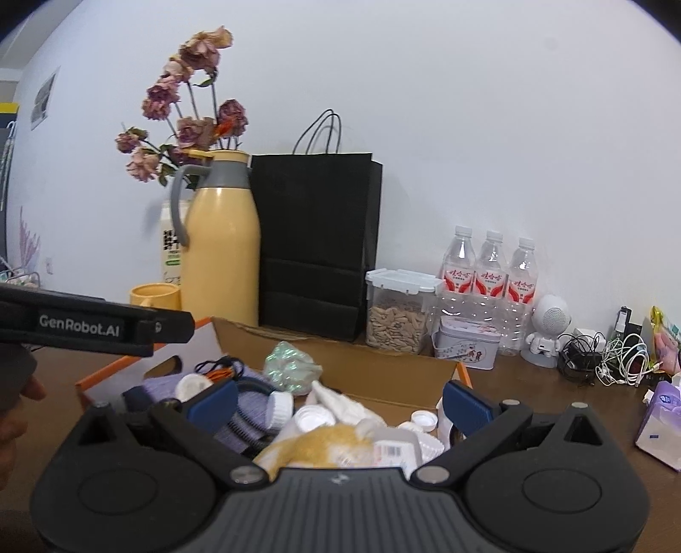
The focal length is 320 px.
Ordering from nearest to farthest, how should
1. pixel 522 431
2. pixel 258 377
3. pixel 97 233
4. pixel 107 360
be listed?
pixel 522 431 < pixel 258 377 < pixel 107 360 < pixel 97 233

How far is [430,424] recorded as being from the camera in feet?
1.046

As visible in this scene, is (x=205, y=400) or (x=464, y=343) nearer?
(x=205, y=400)

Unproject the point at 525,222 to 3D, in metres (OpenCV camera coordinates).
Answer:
(0.358, -0.166, 0.527)

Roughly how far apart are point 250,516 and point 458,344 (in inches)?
19.21

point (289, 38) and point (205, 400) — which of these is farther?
point (289, 38)

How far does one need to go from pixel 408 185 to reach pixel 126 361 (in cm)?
55.5

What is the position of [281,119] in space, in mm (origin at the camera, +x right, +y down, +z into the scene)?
(-135, -424, 614)

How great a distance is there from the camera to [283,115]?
61.1 centimetres

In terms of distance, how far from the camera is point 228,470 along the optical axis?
5.7 centimetres

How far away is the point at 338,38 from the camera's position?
52.5cm

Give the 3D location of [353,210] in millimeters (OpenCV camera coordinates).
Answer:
(19, -160, 508)

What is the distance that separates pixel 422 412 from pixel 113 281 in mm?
1085

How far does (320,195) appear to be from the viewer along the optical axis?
524 millimetres

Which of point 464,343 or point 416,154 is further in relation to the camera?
point 416,154

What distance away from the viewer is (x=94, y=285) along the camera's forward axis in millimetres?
954

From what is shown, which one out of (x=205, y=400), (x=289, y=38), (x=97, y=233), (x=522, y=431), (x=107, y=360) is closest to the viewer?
(x=522, y=431)

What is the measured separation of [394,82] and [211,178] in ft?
1.370

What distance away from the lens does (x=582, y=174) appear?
18.08 inches

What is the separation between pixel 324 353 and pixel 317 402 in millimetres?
119

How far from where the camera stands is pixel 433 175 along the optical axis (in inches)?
22.03

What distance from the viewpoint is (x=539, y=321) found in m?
0.510

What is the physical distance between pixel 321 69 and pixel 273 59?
13.9 cm
